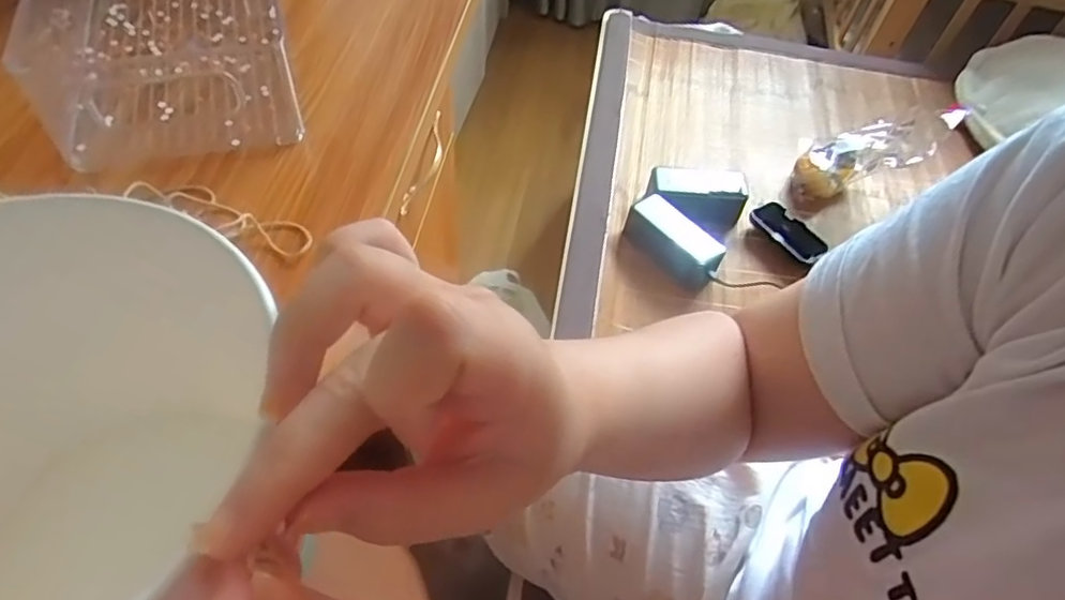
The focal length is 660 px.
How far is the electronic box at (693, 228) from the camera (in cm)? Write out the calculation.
Endpoints: (738, 171), (690, 289)
True size ≈ 17.5 cm
Size in pixels = √((738 - 690)² + (289 - 171)²) = 127 px
Depth = focal length · true size / size in pixels = 660 · 17.5 / 127 = 90.9 cm
